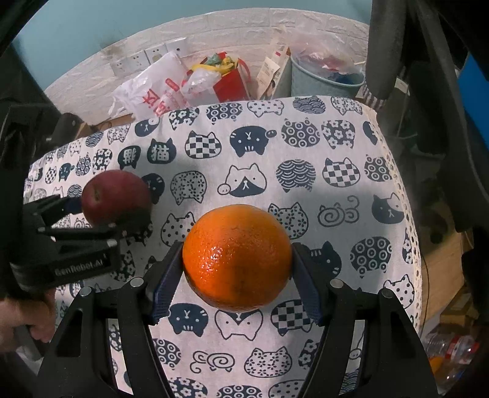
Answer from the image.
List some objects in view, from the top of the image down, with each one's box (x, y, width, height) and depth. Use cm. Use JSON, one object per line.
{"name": "white power socket", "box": [165, 37, 24, 20], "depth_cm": 48.3}
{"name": "white power socket", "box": [145, 43, 23, 21], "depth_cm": 49.4}
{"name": "white plastic bag", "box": [109, 51, 79, 69], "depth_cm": 51.7}
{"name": "white power socket", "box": [127, 51, 23, 22], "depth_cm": 51.0}
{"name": "red bag", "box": [184, 52, 67, 54], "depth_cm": 47.1}
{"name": "blue trash bin", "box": [291, 57, 73, 41], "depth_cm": 43.5}
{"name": "white power socket", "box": [110, 58, 21, 19], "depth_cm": 51.7}
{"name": "white plastic bag", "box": [181, 68, 40, 39], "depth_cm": 43.5}
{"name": "cat print tablecloth", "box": [25, 96, 396, 302], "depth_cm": 17.6}
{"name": "cardboard box", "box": [94, 114, 40, 17], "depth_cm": 77.3}

